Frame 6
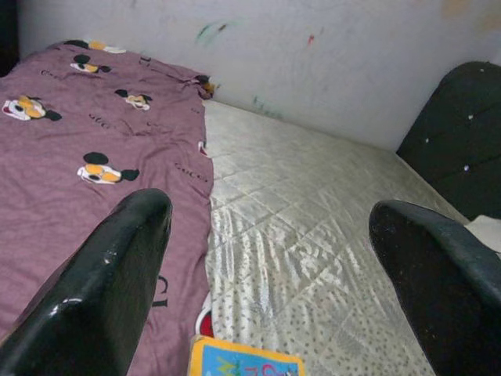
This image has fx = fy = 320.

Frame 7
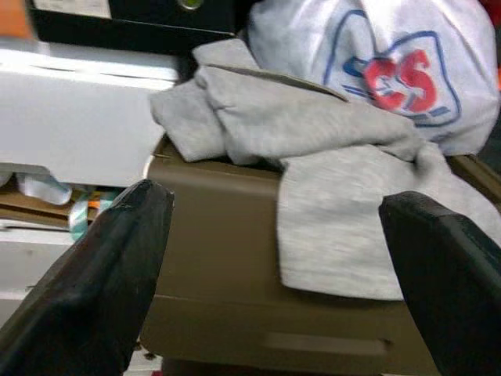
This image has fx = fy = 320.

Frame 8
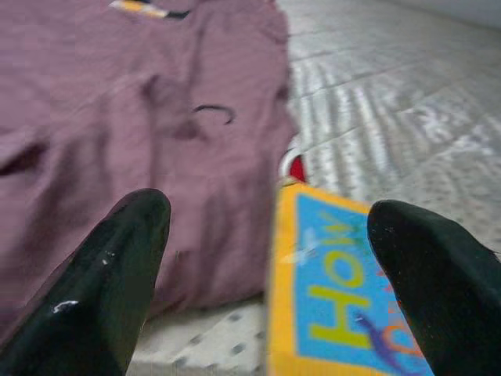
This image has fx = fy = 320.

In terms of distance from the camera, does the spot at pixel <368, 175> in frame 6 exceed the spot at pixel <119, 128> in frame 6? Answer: yes
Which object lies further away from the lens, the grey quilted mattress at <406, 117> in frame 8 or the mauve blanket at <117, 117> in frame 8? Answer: Looks like the grey quilted mattress.
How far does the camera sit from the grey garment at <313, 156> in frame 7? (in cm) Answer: It's roughly 26.1 centimeters from the lens.
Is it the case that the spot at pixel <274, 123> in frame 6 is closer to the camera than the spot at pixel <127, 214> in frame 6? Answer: no
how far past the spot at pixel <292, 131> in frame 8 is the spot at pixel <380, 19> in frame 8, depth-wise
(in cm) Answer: About 61.4 centimeters.
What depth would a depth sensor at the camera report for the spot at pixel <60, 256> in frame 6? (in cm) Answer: Maybe 49.1 centimeters.
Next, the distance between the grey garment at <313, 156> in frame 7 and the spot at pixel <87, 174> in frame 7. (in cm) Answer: roughly 31.6 centimeters
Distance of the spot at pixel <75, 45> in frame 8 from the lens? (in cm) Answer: Its depth is about 36.8 centimeters.
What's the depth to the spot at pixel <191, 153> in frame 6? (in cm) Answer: Approximately 90.2 centimeters.
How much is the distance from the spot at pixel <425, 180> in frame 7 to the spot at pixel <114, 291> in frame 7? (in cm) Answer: 26.7 centimeters or so.
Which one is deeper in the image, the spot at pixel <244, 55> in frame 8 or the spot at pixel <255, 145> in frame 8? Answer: I'd go with the spot at pixel <244, 55> in frame 8.
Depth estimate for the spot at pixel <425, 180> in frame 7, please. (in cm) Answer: The spot at pixel <425, 180> in frame 7 sits about 26.6 centimeters away.
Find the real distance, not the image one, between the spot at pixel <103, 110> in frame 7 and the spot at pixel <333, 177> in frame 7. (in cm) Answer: Estimated: 27.7 centimeters.
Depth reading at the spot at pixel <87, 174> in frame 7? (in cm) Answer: Looks like 42.5 centimeters.
